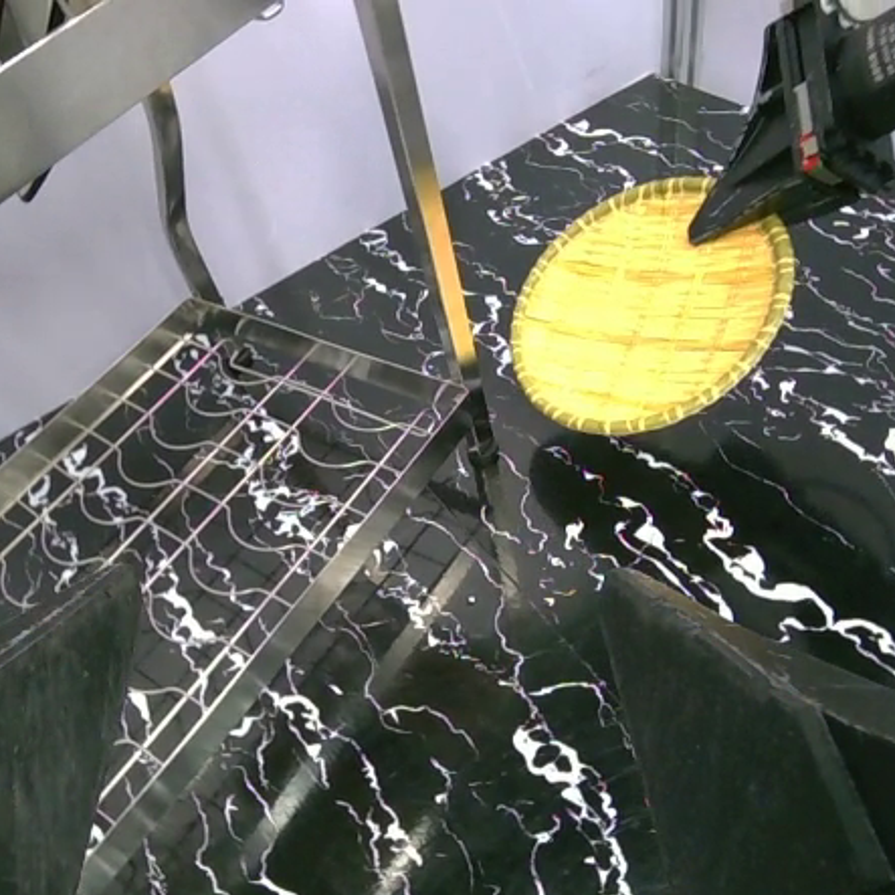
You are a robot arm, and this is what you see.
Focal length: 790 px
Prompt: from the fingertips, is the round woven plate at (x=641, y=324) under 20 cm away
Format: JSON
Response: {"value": false}

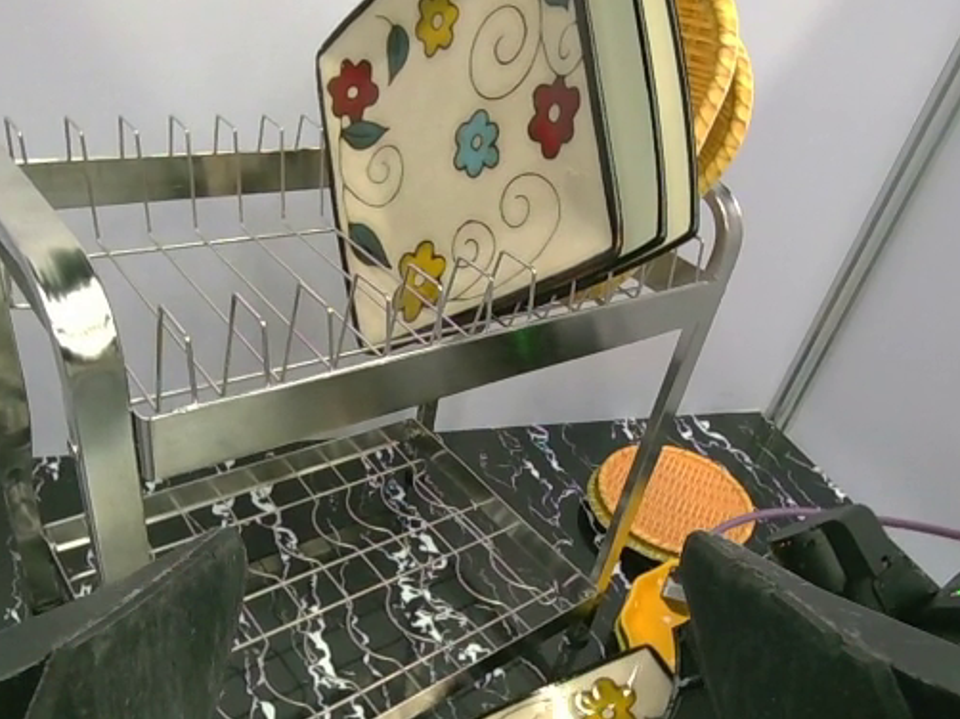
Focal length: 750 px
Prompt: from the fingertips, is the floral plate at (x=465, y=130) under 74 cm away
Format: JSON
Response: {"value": true}

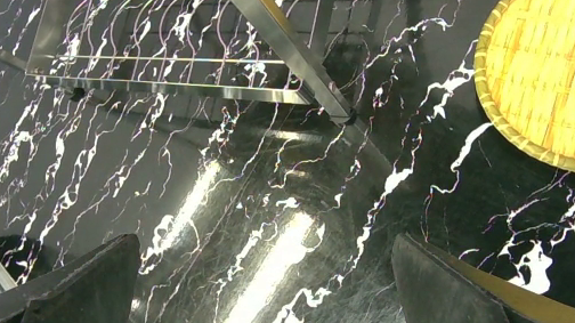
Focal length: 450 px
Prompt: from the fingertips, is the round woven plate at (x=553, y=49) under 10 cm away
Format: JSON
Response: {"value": false}

